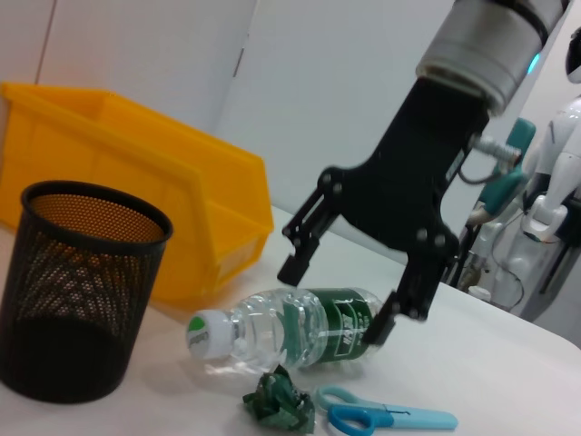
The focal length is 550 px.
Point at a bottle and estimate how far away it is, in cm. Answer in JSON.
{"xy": [290, 327], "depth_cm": 39.5}
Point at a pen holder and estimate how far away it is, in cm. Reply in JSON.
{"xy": [76, 290], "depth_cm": 29.5}
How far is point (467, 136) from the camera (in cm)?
31.2
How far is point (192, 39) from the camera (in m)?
0.69
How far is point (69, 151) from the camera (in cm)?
44.0
